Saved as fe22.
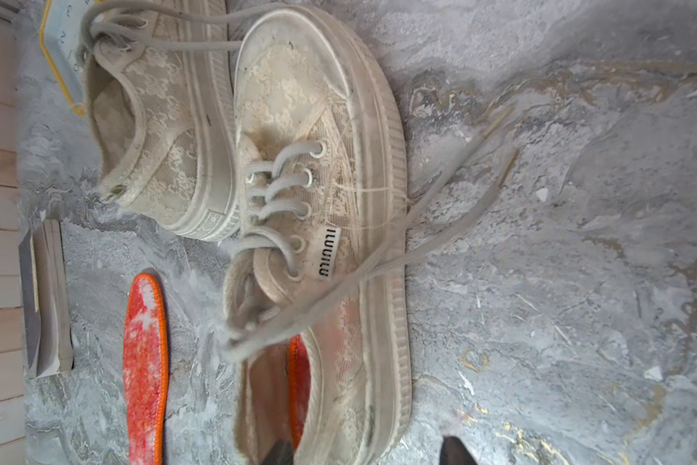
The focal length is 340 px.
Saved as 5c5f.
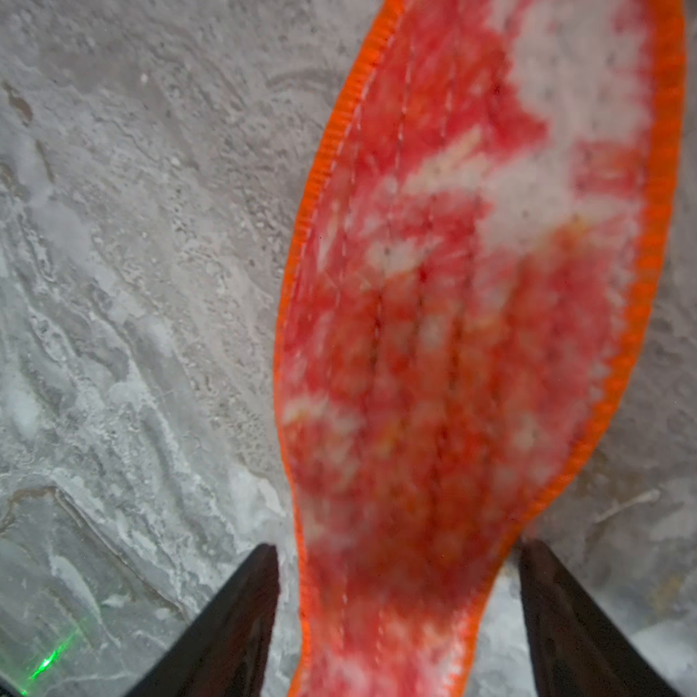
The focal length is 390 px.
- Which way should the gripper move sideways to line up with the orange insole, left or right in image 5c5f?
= right
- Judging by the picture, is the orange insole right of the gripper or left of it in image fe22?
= left
